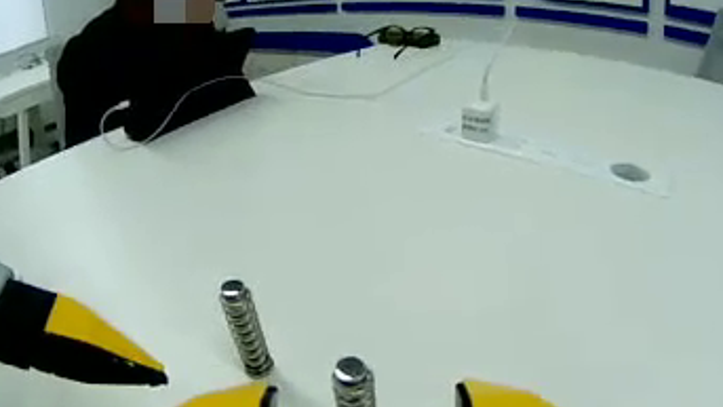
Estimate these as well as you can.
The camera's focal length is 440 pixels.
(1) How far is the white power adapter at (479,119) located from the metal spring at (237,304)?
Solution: Around 13.5 inches.
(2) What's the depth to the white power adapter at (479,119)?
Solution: It's about 18.1 inches away.
